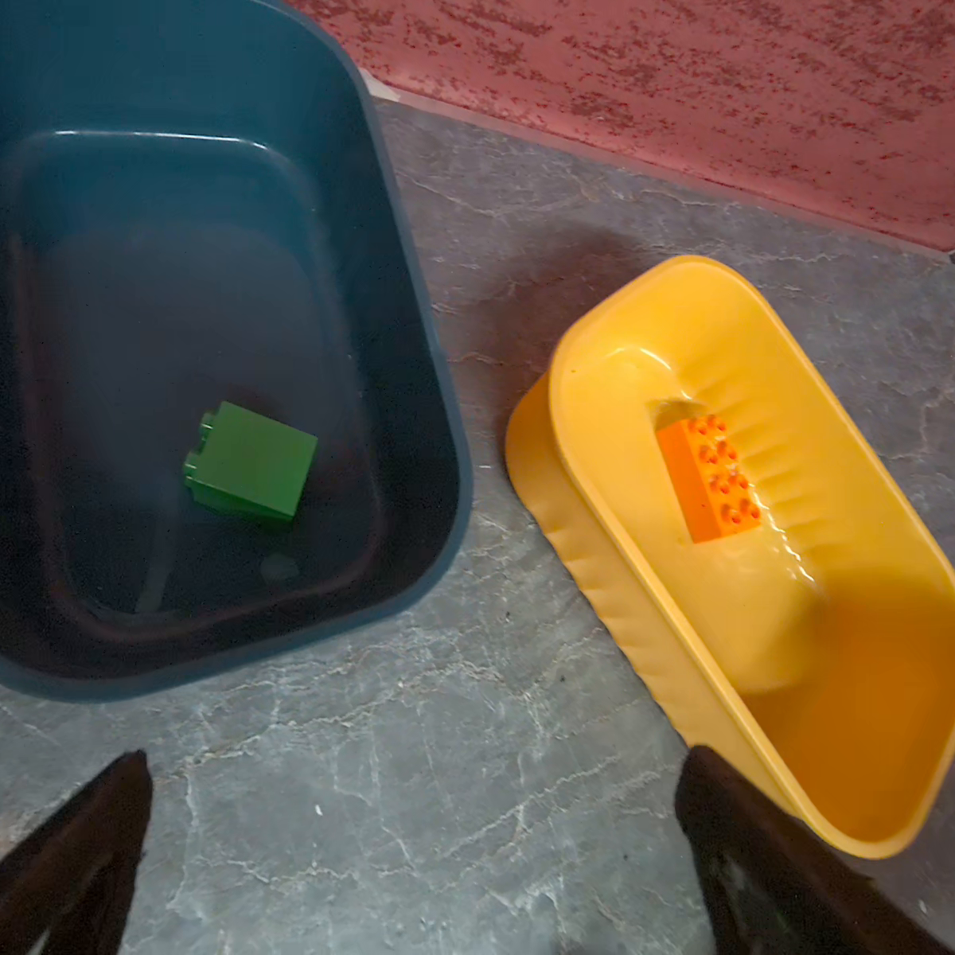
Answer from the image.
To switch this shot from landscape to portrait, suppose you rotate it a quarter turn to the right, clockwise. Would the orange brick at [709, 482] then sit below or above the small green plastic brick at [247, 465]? below
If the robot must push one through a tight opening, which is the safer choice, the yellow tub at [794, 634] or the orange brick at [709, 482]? the orange brick
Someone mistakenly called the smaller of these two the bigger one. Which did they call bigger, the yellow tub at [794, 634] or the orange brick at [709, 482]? the orange brick
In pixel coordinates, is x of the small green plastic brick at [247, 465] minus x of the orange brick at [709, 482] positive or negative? negative
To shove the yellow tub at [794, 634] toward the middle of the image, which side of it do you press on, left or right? right
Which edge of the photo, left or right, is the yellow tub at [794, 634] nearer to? right
